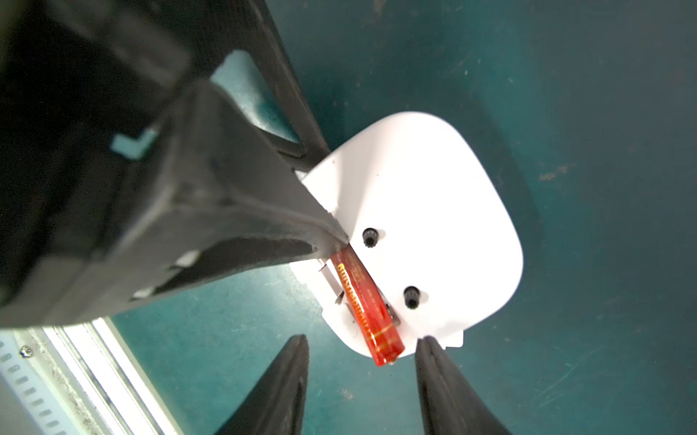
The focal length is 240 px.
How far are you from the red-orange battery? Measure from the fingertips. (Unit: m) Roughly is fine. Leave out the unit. 0.02
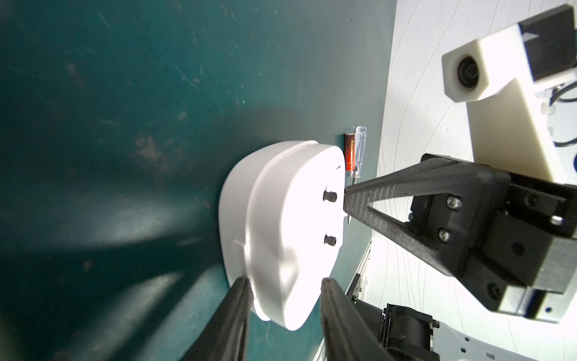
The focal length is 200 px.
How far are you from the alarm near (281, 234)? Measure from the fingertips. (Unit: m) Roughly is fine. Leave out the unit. 0.03
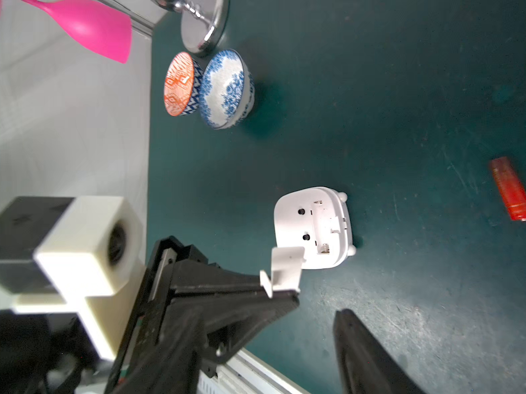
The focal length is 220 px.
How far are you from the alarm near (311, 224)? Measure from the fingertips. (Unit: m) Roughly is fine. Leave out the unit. 0.19
